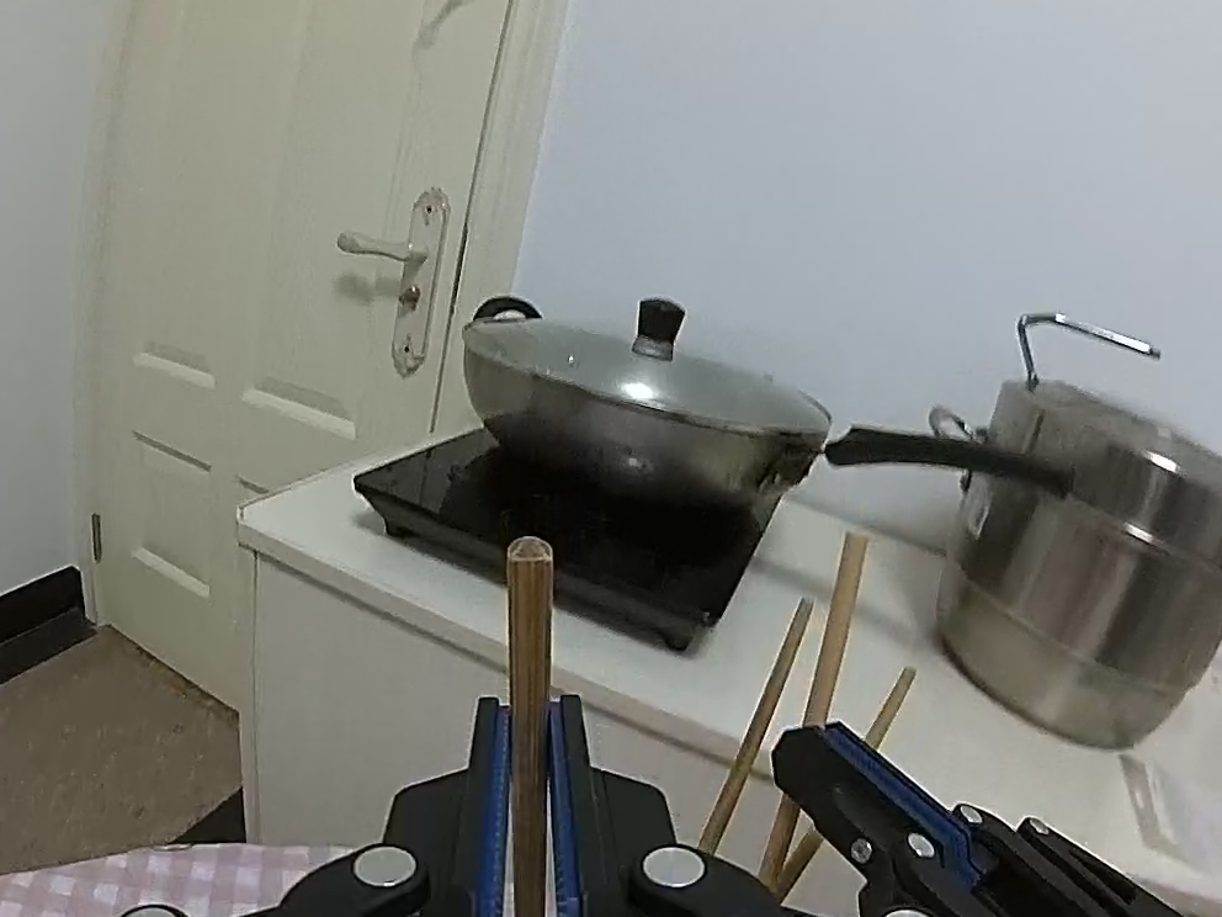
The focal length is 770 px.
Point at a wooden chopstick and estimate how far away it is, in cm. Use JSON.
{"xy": [532, 566], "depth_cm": 10.3}
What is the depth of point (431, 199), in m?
0.92
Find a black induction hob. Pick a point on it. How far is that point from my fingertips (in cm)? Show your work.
Where the fingertips would meet: at (527, 727), depth ≈ 13.1 cm
Black induction hob: at (655, 572), depth ≈ 51.0 cm
Forward = object depth − fingertip depth = 51.0 − 13.1 = 37.9 cm
Right of the fingertips ≈ 8.6 cm
Down from the fingertips ≈ -0.5 cm
Total distance = √(forward² + right² + down²) = √(37.9² + 8.6² + (-0.5)²) = 38.9 cm
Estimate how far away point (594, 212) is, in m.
0.85
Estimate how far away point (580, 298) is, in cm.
88.7
